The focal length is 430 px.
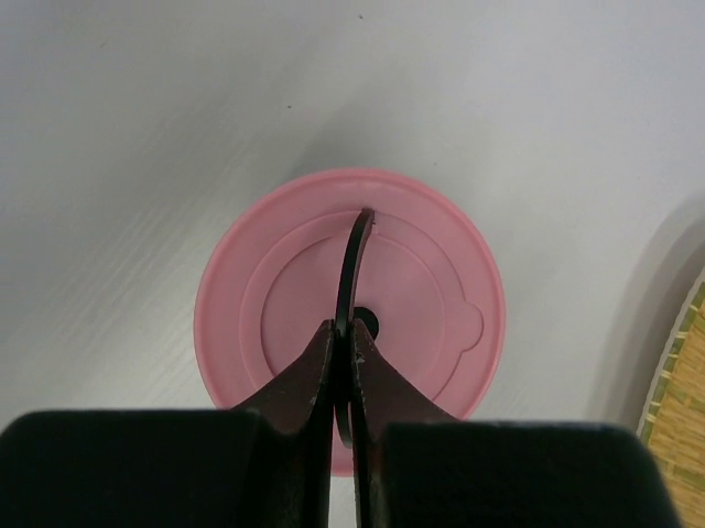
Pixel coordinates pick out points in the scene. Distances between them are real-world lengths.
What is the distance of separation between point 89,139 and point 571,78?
260 mm

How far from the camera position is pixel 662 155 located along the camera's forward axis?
25.7 centimetres

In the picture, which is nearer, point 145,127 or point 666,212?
point 145,127

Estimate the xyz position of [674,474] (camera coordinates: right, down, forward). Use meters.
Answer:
(0.197, 0.127, 0.262)

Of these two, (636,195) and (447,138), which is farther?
(636,195)

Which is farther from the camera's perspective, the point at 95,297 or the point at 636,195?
the point at 636,195

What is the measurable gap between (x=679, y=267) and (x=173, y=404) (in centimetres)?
31.3

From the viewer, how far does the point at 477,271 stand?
16.6 centimetres

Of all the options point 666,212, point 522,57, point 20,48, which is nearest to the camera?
point 20,48

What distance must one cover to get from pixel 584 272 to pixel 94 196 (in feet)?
0.90

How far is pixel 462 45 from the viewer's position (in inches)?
9.14

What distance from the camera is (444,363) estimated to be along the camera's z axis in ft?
0.56

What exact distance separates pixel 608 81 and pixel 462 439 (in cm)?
28.3

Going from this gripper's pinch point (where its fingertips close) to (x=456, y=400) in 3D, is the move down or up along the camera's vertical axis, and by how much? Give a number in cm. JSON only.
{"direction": "down", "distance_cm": 3.3}

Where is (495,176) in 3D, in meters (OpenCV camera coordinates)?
(0.081, -0.052, 0.243)

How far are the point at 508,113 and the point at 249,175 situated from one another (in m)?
0.15

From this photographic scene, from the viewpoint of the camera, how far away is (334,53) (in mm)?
223

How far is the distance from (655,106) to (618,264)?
9.6cm

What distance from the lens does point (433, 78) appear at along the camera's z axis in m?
0.23

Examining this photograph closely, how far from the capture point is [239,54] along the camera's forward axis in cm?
21.6

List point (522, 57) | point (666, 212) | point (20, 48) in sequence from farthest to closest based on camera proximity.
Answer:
point (666, 212) > point (522, 57) > point (20, 48)

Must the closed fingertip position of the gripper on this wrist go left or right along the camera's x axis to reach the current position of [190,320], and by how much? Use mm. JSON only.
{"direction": "left", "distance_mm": 82}

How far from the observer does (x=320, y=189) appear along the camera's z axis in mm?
156

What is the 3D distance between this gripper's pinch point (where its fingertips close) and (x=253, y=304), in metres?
0.04

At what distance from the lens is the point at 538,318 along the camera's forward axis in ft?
0.84

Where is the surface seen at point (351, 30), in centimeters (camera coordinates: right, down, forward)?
(0.0, -12.4, 22.3)

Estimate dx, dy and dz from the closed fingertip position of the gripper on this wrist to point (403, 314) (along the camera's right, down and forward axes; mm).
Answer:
(25, -1, 27)
